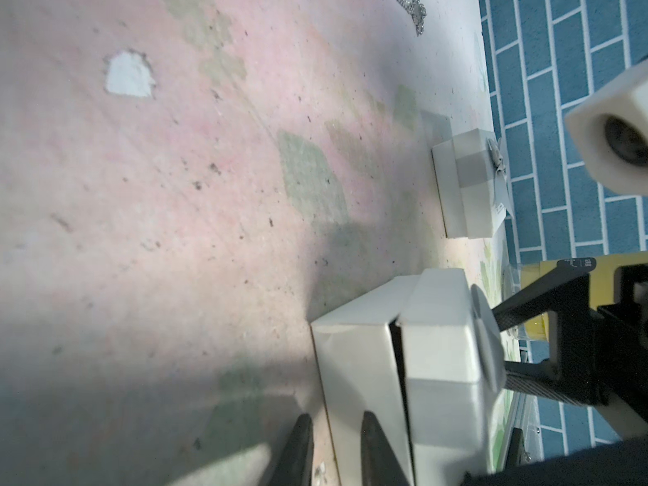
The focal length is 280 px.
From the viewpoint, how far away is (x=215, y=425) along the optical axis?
0.07 m

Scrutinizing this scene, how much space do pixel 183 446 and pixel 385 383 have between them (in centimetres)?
5.7

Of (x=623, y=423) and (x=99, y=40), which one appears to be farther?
(x=623, y=423)

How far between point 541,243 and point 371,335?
1.807 feet

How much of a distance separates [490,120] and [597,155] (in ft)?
1.45

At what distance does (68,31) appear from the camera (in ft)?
0.20

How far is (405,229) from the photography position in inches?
6.78

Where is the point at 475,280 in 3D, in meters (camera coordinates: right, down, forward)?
(0.164, 0.039, 0.293)

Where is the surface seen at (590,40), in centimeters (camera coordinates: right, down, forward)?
(40.7, -28.8, 42.6)

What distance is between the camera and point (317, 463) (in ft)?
0.31

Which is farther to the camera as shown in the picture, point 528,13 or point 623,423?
point 528,13

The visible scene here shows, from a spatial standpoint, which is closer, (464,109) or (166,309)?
(166,309)

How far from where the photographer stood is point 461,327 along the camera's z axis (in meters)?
0.08

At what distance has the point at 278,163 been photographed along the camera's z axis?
100 millimetres

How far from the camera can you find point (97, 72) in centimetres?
6.5

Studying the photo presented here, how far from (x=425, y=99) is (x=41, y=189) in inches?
9.12

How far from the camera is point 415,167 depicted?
7.60 inches

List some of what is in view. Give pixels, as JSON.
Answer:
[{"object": "necklace", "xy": [415, 11]}]
